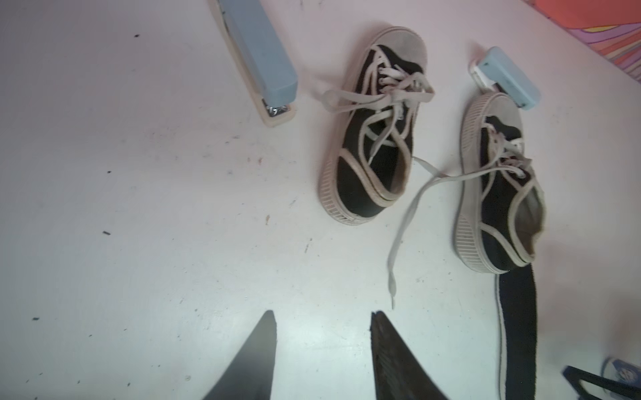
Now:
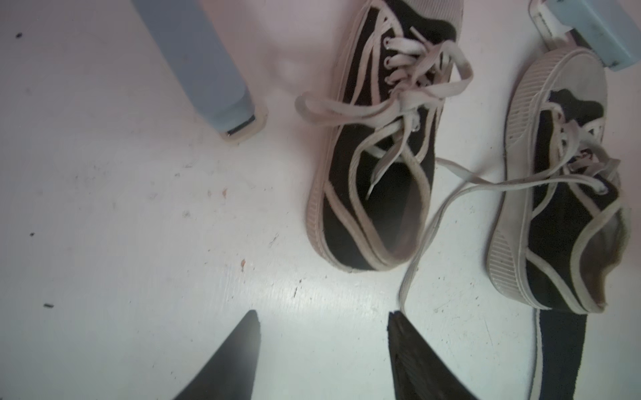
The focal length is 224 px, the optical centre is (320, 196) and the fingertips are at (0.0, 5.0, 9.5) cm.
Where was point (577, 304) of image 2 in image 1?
[517, 257]
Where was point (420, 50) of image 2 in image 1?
[401, 76]
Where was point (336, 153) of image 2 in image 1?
[349, 129]
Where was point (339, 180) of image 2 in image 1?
[351, 143]
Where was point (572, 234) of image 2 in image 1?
[507, 203]
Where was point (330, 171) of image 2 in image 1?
[344, 141]
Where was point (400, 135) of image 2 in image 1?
[390, 121]
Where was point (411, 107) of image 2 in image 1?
[398, 99]
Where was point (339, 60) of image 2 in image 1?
[348, 79]
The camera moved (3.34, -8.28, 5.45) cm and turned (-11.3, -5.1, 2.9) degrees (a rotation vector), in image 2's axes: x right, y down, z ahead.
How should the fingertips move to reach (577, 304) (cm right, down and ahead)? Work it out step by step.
In image 1: (517, 257)
Lens distortion: small
Corrected for the turn = (517, 257) rotated by (11.3, 5.1, -2.9) degrees = (550, 204)
Disparity in y = 204 - 304 = -100 px
Pixels from centre = 204 - 196 = 8 px
Depth = (focal length * move down - pixels from centre * move ahead) / disparity = (224 * (-8.28) - 8 * 5.45) / (-100) = (-1854.72 - 43.6) / (-100) = -1898.32 / (-100) = 19.0 cm
Right of the camera: about 21.9 cm
Down from the camera: about 8.6 cm
From the fingertips = (right, down, depth) - fingertips = (21.9, 8.6, 19.0) - (0.0, 5.0, 9.5) = (21.9, 3.6, 9.5) cm
Between the fingers? no
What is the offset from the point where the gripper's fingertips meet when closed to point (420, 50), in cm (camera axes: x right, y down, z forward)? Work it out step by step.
In image 1: (401, 76)
Lens distortion: small, but non-square pixels can throw off triangulation
Estimated depth: about 16.7 cm
Right of the camera: about 7.5 cm
Down from the camera: about -10.2 cm
From the fingertips = (right, down, depth) - fingertips = (7.5, -10.2, 16.7) - (0.0, 5.0, 9.5) = (7.5, -15.2, 7.2) cm
Between the fingers? no
